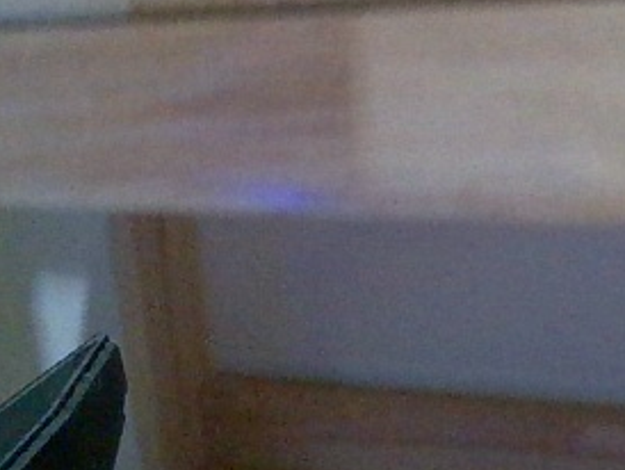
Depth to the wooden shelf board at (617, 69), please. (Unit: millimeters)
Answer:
Approximately 196 millimeters
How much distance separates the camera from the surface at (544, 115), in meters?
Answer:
Approximately 0.207 meters
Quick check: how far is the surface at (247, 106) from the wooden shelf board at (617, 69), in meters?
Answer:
Approximately 0.095 meters
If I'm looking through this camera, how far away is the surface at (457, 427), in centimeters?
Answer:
Approximately 58.4 centimeters
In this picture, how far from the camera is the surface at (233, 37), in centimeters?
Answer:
Approximately 23.4 centimeters
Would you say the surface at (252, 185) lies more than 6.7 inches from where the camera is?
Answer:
Yes
